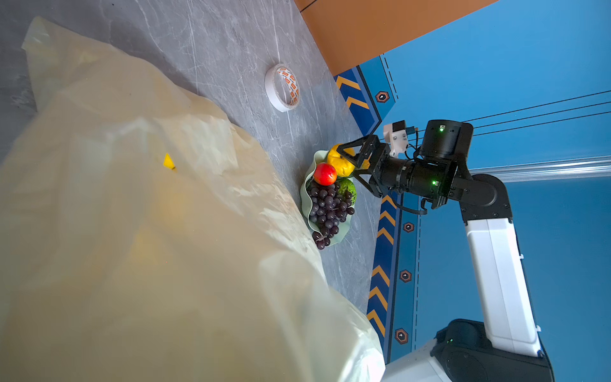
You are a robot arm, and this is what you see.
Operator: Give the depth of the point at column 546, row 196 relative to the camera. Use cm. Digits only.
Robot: 72.6
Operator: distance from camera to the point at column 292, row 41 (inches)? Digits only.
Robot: 21.6
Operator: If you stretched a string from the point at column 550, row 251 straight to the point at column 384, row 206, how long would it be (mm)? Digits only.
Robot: 533
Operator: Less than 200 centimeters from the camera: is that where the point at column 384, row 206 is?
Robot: Yes.
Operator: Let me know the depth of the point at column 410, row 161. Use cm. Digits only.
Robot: 40.6
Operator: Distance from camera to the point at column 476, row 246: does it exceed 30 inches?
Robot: No.
